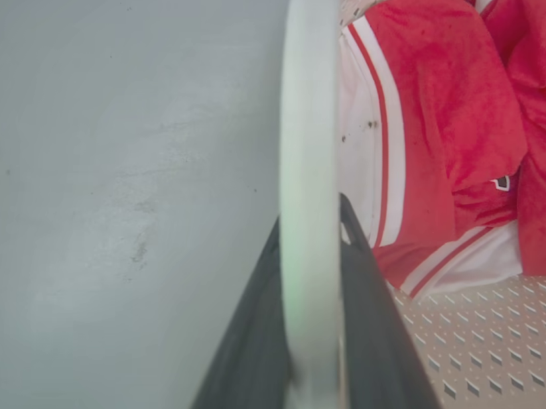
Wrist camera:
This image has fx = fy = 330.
Does the surface at [440, 225] or the surface at [87, 390] sit farther from the camera?
surface at [87, 390]
Okay, the surface at [531, 228] versus the surface at [150, 257]: which one's closer to the camera?
surface at [531, 228]
Which lies at the greater depth: the surface at [12, 190] or the surface at [428, 56]?
surface at [12, 190]
